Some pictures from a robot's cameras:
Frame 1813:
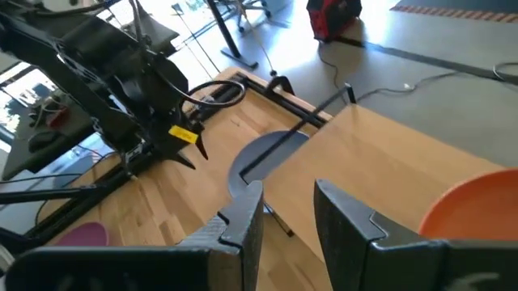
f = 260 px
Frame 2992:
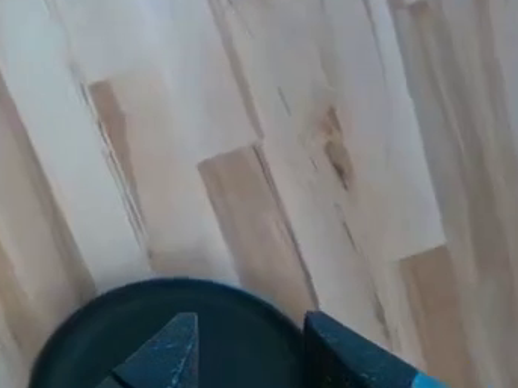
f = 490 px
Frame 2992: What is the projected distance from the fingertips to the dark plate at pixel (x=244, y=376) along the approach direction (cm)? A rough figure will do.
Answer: Approx. 17 centimeters
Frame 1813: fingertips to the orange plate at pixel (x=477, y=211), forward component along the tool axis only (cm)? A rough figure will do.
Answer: Approx. 8 centimeters
